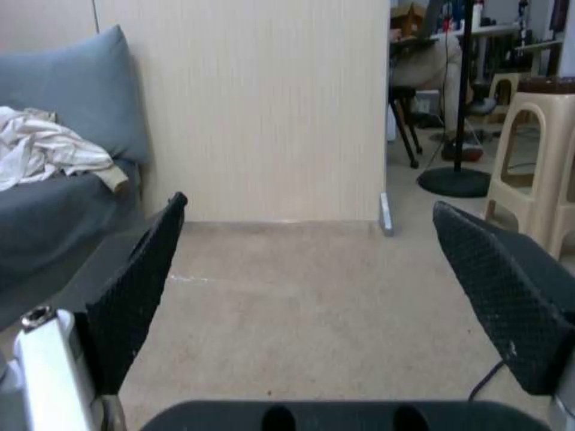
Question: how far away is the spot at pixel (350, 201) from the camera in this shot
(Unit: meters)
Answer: 1.303

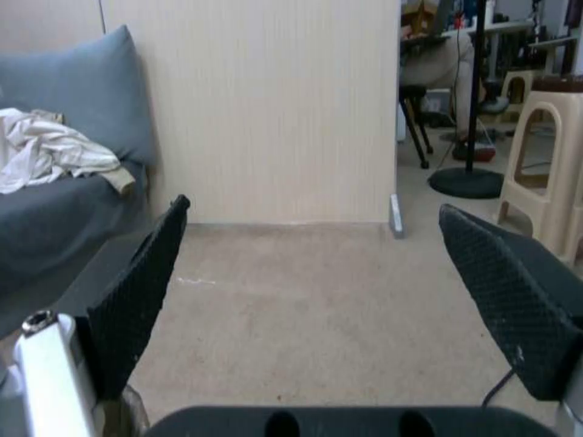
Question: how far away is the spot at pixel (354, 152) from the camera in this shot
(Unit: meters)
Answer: 1.249

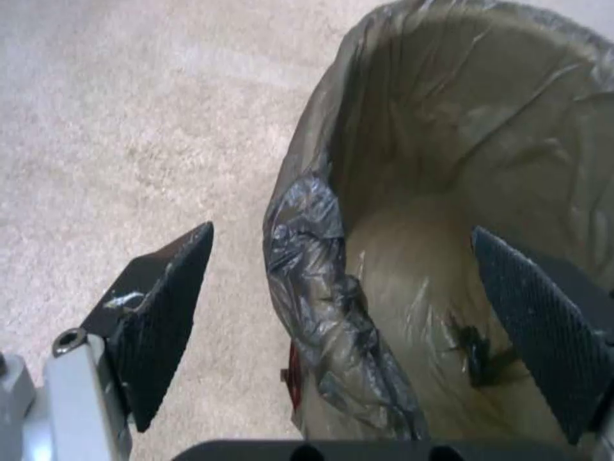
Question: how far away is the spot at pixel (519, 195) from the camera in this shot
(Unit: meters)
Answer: 0.257

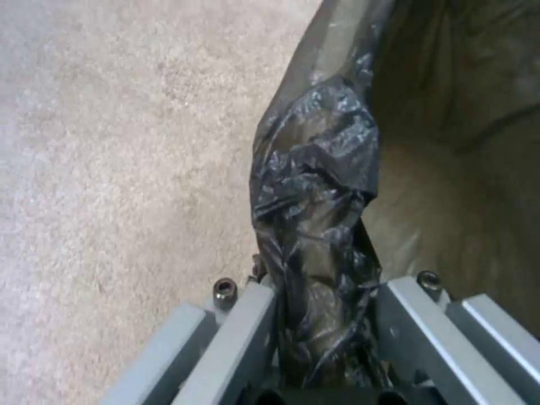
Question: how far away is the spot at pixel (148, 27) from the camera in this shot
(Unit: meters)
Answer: 0.390

